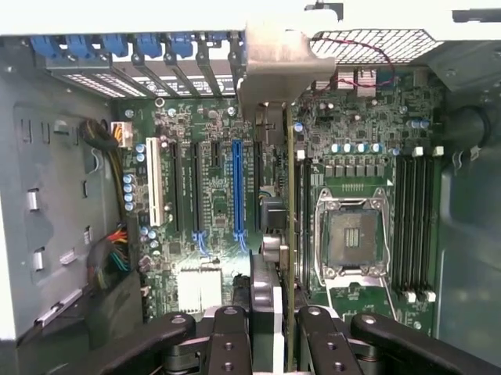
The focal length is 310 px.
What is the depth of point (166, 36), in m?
0.18
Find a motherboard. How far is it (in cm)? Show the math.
Location: (202, 172)
Endpoints: (124, 185), (438, 202)
Apparent size = sqrt((438 - 124)^2 + (202 - 185)^2) = 314 px
Physical size ≈ 31.6 cm
Depth = focal length * physical size / apparent size = 310 * 31.6 / 314 = 31.2 cm
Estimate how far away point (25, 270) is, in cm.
18.1
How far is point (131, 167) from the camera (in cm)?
30.6
